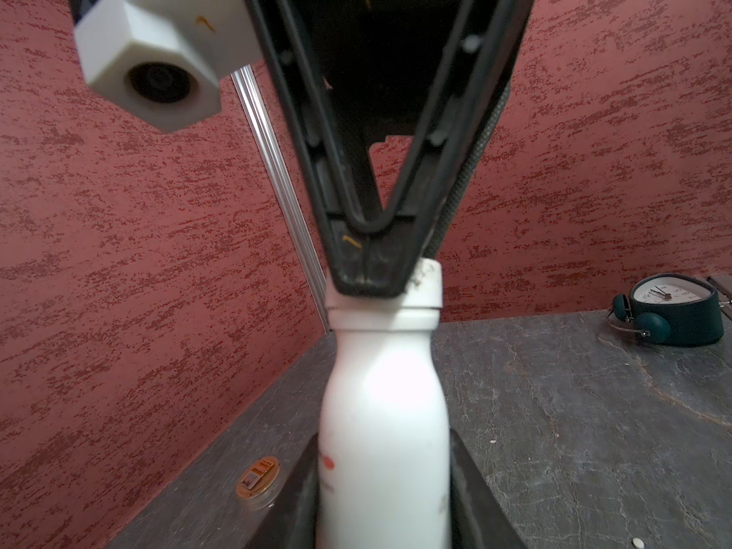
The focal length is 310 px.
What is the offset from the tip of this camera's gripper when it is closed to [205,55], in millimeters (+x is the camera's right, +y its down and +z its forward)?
(-64, -126, 23)

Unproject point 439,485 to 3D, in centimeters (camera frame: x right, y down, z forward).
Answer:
(1.7, 4.5, 7.0)

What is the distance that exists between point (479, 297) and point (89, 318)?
0.640 meters

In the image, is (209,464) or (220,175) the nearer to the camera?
(209,464)

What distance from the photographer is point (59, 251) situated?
41.6 centimetres

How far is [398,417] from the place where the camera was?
0.068 meters

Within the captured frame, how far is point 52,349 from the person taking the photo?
40.1cm

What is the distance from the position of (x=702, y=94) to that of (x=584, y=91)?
0.467 ft

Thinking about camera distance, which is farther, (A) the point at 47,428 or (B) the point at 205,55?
(A) the point at 47,428

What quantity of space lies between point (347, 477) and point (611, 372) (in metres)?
0.428

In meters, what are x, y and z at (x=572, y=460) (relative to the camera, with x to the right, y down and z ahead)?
(0.197, 0.165, 0.284)

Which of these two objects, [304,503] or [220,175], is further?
[220,175]

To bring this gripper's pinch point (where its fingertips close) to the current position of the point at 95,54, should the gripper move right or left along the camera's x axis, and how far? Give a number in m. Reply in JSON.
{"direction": "left", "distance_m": 0.090}

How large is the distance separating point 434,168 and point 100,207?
1.834 feet

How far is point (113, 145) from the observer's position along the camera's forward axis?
0.481 m

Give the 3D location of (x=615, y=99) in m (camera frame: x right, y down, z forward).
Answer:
(0.373, -0.244, 0.438)

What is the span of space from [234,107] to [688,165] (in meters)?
0.815

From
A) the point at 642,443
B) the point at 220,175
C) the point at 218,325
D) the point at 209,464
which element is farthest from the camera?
the point at 220,175

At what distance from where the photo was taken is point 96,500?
41.6cm

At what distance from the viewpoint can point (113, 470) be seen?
43.4cm

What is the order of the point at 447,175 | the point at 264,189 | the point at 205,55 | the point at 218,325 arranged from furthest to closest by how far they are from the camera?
the point at 264,189
the point at 218,325
the point at 205,55
the point at 447,175

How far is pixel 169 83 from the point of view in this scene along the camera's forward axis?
0.388ft

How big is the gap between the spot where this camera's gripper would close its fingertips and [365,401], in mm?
35

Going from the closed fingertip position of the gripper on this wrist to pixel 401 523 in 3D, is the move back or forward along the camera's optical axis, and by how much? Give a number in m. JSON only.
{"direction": "back", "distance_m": 0.029}

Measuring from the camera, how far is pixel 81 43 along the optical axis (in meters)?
0.102

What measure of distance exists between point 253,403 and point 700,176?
79.9 cm

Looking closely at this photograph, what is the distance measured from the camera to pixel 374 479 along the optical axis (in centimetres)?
6.6
